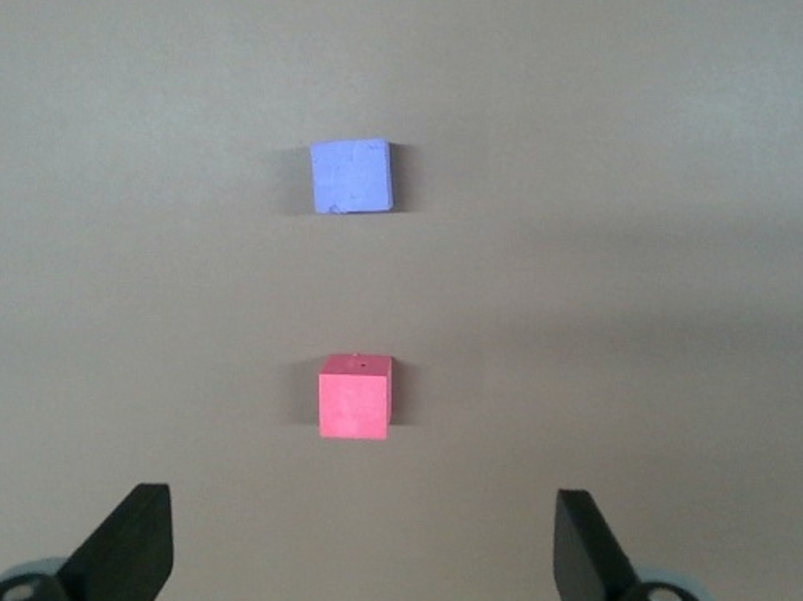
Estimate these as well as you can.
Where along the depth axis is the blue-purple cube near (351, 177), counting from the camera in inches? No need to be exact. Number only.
21
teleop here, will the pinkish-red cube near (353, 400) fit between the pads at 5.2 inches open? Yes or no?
yes
